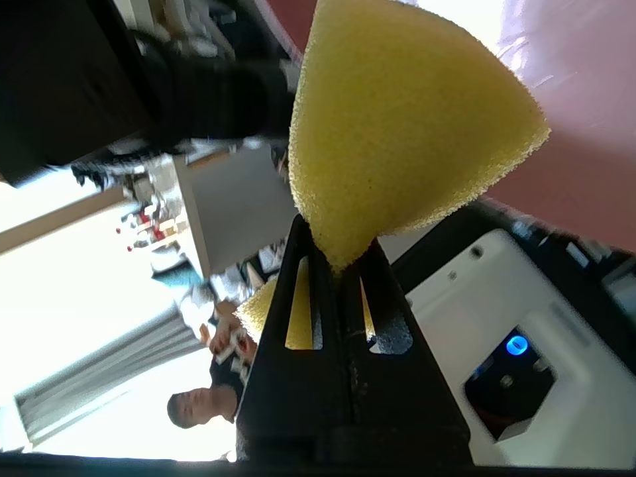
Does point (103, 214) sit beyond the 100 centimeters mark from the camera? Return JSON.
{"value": true}
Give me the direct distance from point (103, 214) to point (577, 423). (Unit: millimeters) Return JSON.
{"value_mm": 3642}
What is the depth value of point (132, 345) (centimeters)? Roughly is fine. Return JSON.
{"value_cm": 431}
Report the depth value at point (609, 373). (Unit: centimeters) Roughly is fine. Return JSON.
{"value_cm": 33}
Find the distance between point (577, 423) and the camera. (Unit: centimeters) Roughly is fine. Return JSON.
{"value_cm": 27}
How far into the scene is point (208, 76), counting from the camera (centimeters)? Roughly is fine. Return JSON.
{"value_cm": 33}
